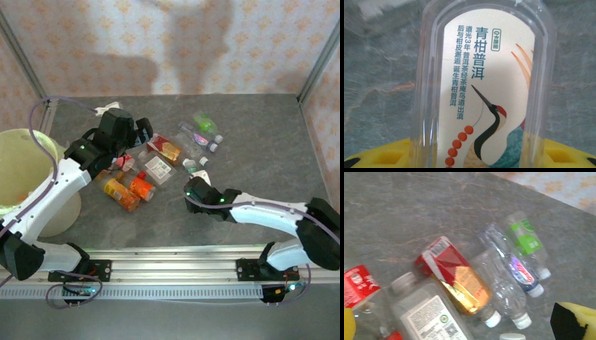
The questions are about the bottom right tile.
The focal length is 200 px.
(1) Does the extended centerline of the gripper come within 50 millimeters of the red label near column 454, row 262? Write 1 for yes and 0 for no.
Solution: 0
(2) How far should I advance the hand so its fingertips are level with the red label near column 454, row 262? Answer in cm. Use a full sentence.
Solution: The approach depth from the fingertips to the red label near column 454, row 262 is about 22 centimeters.
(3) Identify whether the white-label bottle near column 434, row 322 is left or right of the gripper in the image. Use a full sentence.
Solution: With the gripper as reference, the white-label bottle near column 434, row 322 sits to the left.
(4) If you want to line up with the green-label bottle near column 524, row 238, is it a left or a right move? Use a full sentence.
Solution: The green-label bottle near column 524, row 238 is positioned to the gripper's right.
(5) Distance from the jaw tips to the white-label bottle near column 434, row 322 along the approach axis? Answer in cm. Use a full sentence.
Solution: The approach depth from the fingertips to the white-label bottle near column 434, row 322 is about 15 centimeters.
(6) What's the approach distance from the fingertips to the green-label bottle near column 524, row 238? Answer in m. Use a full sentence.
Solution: Along where the gripper points, the separation between its tips and the green-label bottle near column 524, row 238 is 0.33 meters.
